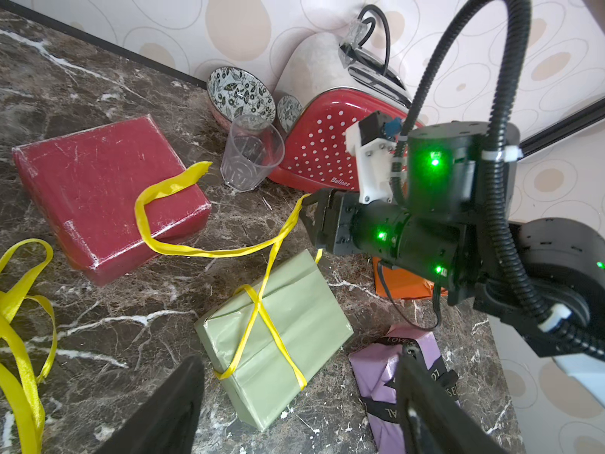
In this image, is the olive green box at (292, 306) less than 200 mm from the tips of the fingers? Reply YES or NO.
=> NO
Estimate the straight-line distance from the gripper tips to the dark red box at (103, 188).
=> The distance separating the dark red box at (103, 188) from the fingertips is 0.271 m.
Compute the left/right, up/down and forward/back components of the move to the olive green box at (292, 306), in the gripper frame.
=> The hand-frame displacement from the fingertips to the olive green box at (292, 306) is 0.007 m left, 0.148 m down and 0.189 m forward.
